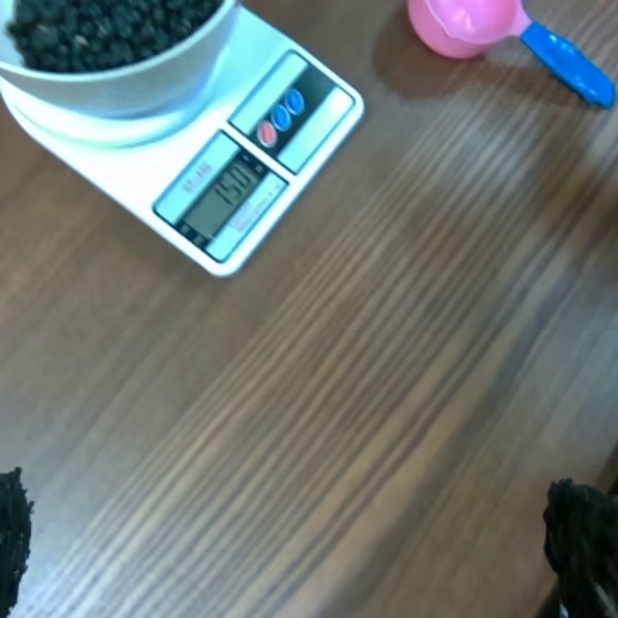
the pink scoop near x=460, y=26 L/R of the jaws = right
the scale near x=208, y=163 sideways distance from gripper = 5.5 cm to the left
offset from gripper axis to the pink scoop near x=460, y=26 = 10.1 cm to the right, then 7.9 cm up
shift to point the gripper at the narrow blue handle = 17.4 cm to the right, then 6.1 cm up
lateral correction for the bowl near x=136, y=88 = left
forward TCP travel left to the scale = 26.9 cm
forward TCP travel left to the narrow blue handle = 33.0 cm
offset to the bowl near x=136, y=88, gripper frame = 8.1 cm to the left, then 5.0 cm up, then 22.3 cm forward
